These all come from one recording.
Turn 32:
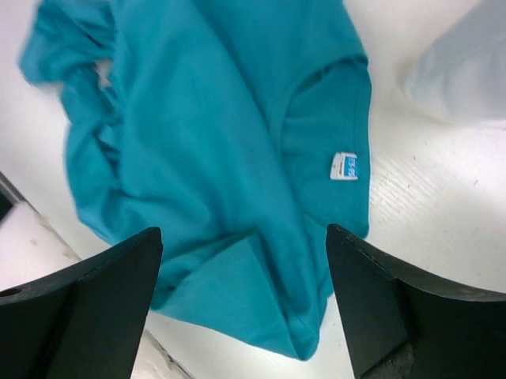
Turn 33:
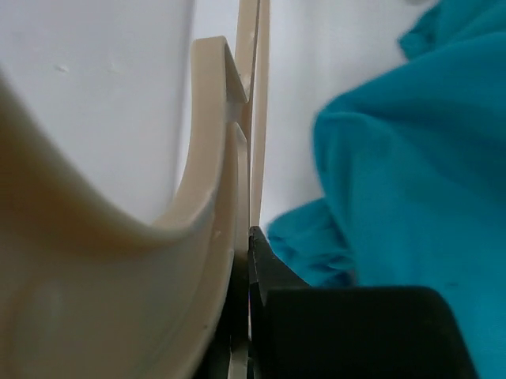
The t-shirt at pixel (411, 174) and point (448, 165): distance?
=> 2.0 centimeters
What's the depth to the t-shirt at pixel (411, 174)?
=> 18.2 centimeters
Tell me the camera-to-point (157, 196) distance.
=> 56.2 centimeters
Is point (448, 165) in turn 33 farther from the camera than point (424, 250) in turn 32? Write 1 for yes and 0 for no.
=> 0
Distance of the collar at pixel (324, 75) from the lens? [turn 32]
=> 30.3 centimeters
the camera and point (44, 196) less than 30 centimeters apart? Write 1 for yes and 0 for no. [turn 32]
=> 0
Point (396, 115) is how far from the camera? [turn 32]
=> 30.6 centimeters
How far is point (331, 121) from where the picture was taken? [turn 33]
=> 23.6 centimeters
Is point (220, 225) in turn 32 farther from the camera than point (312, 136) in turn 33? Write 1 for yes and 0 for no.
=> 1
